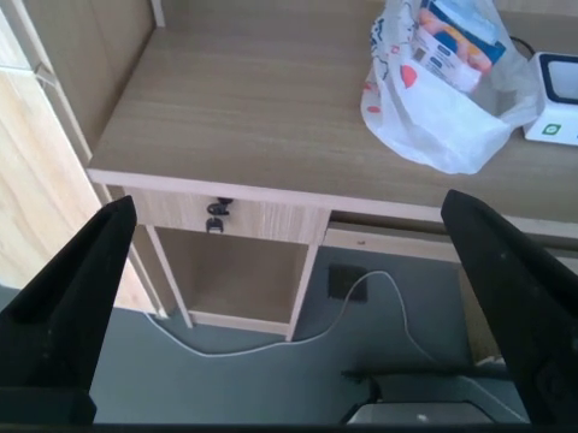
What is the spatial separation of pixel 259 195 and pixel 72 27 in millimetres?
295

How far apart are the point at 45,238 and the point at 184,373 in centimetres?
50.5

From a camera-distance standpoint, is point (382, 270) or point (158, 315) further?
point (382, 270)

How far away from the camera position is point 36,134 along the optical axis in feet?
1.596

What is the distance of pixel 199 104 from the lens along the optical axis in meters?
0.559

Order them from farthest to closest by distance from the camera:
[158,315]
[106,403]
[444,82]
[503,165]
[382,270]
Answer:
[382,270] → [158,315] → [106,403] → [503,165] → [444,82]

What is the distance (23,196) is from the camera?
0.613 metres

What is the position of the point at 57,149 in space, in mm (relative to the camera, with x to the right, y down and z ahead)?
(-308, -89, 506)

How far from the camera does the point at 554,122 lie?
54.8 cm

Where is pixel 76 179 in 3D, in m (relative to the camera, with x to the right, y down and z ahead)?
(-0.310, -0.054, 0.558)

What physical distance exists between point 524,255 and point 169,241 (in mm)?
694

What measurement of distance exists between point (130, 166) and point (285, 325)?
65.2cm

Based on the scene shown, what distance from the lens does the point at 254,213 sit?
548 millimetres

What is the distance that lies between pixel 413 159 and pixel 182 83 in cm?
34.2

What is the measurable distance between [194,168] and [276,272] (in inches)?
24.38

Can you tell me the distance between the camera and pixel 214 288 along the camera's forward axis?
1.021 meters

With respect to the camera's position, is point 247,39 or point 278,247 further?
point 278,247

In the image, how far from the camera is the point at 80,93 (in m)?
0.483

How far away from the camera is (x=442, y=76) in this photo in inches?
20.28

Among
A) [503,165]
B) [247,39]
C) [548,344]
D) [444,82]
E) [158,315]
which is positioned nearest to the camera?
[548,344]

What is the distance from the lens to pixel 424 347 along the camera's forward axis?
1107 millimetres

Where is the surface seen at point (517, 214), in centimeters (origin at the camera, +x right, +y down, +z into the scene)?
(26.9, -0.2, 50.2)

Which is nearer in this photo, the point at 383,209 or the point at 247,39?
the point at 383,209
